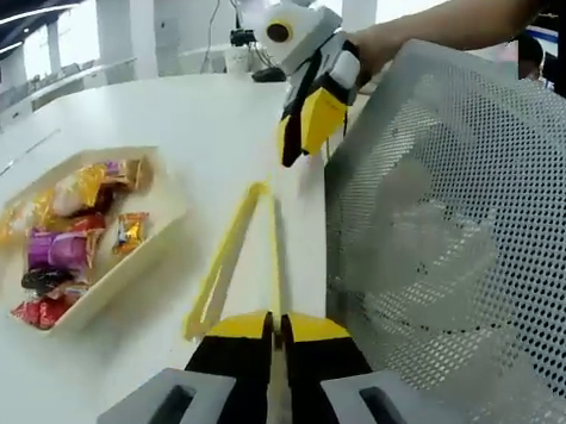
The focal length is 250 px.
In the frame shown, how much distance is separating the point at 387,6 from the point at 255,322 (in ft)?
15.648

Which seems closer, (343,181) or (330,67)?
(330,67)

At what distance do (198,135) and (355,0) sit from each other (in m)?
4.429

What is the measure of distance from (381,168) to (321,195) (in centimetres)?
7.1

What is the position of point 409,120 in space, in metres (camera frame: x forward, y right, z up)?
(0.210, 0.123, 0.087)

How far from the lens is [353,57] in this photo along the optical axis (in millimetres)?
171

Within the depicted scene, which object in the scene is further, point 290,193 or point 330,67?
point 290,193

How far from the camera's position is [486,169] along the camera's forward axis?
11.7 centimetres

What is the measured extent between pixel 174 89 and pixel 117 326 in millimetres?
588

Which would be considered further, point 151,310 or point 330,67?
point 330,67

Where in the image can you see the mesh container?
[495, 270]

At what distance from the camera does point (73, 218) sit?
152mm

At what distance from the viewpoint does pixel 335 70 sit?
16.7cm

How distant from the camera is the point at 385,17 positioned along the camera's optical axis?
3.005 metres

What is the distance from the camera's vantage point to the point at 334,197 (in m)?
0.294

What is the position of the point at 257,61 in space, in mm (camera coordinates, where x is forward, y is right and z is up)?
(671, -75, 462)

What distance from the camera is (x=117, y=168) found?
200 millimetres

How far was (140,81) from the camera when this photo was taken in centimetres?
69.3
